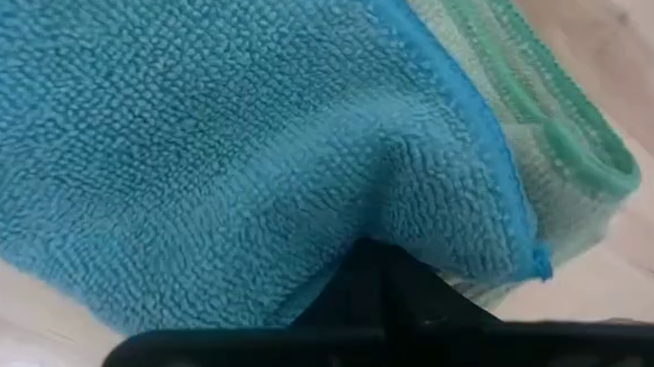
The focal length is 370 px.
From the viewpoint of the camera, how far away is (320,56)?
105 mm

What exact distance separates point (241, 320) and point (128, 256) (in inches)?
1.51

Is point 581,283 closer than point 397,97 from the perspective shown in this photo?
No

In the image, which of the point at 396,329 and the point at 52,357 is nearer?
the point at 396,329

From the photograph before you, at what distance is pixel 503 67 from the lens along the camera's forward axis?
136 mm

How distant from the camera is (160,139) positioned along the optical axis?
10.7 cm

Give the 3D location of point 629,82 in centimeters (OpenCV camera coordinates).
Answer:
(12.9, -4.3, 15.0)

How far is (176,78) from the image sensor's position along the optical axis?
0.337ft

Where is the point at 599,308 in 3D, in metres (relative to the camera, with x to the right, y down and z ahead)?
(0.135, 0.062, 0.175)

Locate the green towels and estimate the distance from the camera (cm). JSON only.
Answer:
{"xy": [537, 131], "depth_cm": 13.8}

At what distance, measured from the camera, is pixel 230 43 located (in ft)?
0.336

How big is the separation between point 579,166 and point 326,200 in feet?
0.347

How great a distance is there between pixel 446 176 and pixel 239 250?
0.063m

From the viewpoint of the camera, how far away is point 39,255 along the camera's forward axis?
109 mm

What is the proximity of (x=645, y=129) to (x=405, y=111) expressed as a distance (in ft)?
0.430

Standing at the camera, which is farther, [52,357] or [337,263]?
[52,357]

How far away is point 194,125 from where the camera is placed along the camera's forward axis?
4.23 inches

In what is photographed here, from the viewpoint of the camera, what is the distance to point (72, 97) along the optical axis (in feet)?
0.327
